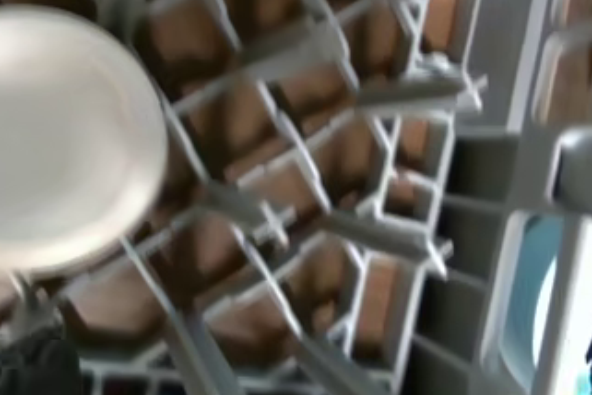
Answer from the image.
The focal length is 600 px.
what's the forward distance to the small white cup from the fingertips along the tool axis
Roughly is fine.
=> about 2 in
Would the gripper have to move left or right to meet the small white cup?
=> left
